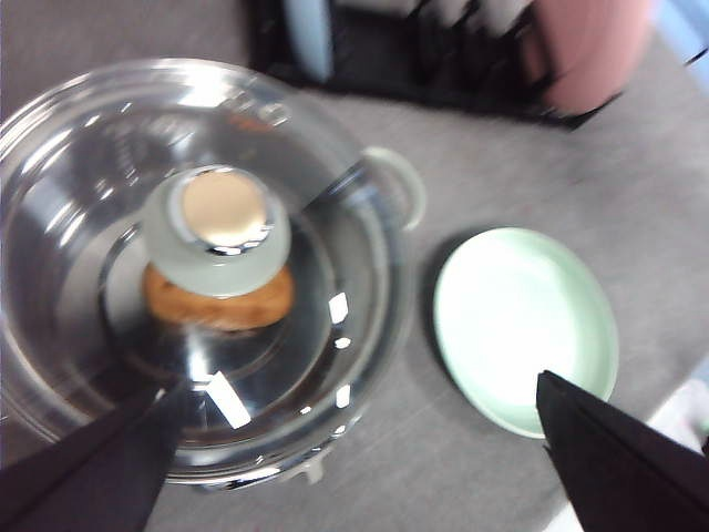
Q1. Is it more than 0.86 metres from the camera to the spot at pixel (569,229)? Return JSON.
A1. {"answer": false}

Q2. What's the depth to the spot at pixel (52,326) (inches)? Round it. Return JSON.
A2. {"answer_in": 12}

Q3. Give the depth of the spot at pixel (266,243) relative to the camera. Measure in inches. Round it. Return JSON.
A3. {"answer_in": 10}

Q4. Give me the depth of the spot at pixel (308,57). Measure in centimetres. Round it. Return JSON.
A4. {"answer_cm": 44}

